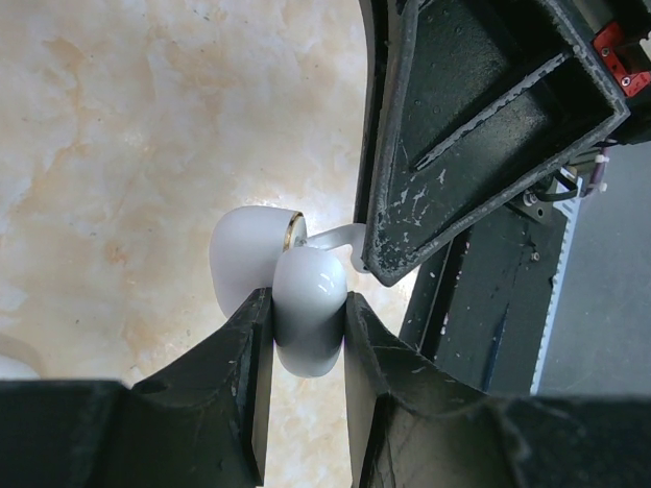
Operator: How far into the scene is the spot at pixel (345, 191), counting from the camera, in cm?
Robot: About 33.0 cm.
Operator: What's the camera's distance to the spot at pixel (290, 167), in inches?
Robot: About 12.1 in.
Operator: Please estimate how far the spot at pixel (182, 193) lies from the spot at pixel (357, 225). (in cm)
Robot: About 15.4 cm.
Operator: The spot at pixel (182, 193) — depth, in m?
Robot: About 0.270 m.
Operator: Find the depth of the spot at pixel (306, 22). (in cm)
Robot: About 32.1 cm.
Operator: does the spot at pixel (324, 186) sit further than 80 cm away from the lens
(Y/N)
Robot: N.
